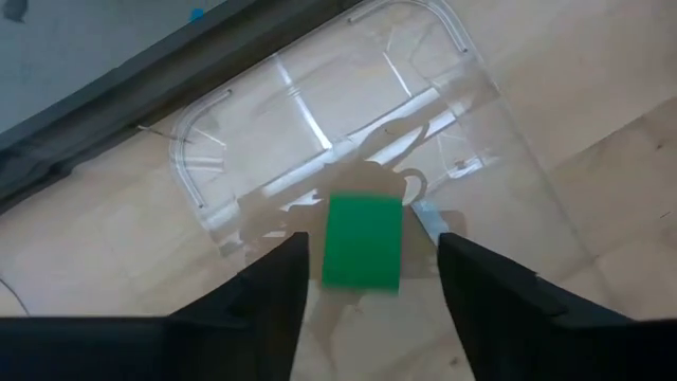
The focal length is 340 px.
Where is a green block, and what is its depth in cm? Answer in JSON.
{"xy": [363, 247], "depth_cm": 13.2}
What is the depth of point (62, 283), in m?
0.16
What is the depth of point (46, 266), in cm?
15.9
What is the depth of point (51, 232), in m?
0.16
